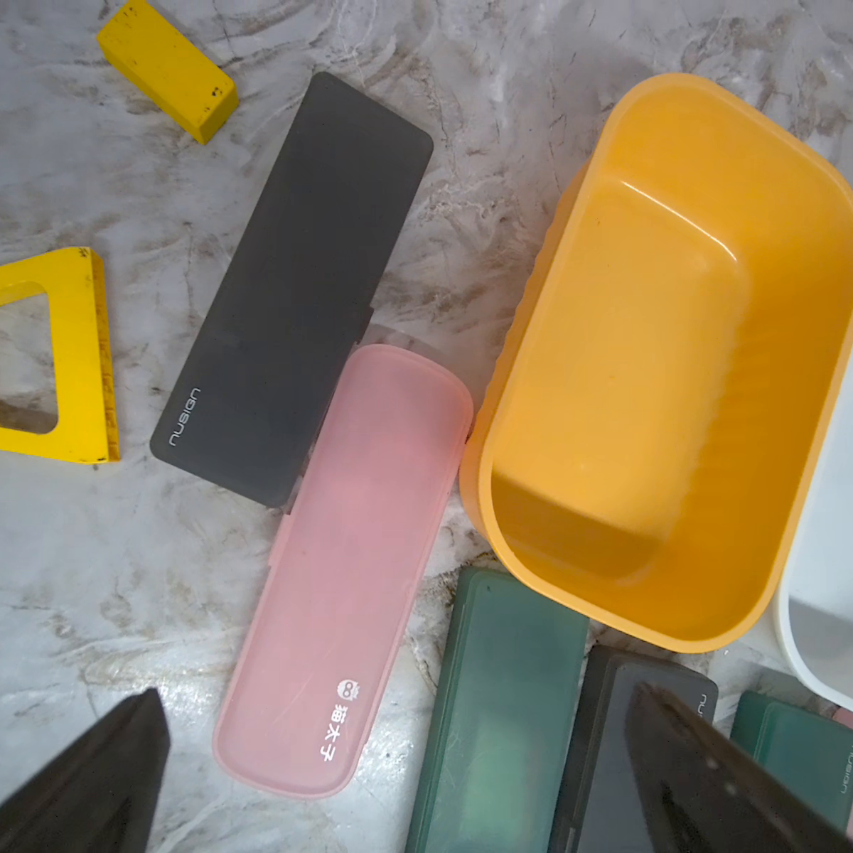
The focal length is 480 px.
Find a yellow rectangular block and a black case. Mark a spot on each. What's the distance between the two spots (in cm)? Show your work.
Yellow rectangular block: pixel (146, 48), depth ≈ 23.2 cm
Black case: pixel (288, 318), depth ≈ 23.1 cm
Gap in the image plane ≈ 14.1 cm
Depth gap = 23.2 - 23.1 = 0.1 cm
Straight-line distance = √(gap in the image plane² + depth gap²) = √(14.1² + 0.1²) = 14.1 cm
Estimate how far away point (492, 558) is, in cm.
27.2
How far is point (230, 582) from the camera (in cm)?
24.6
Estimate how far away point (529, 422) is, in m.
0.277
